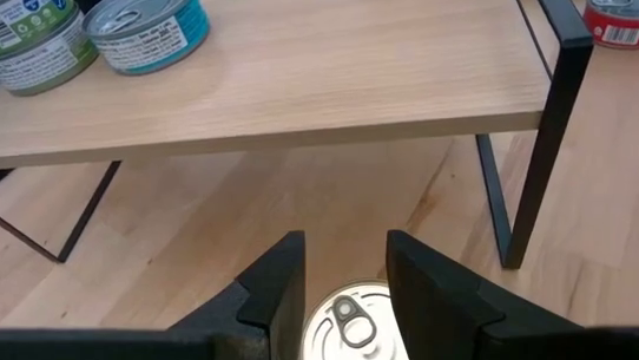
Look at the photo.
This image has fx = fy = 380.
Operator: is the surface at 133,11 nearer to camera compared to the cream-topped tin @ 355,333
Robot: no
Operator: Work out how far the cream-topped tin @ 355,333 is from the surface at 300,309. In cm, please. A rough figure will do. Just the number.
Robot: 15
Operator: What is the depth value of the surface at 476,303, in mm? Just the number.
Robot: 64
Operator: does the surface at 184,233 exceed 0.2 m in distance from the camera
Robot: yes
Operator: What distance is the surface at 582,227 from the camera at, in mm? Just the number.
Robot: 285
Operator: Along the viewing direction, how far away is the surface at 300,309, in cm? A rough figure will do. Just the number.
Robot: 9
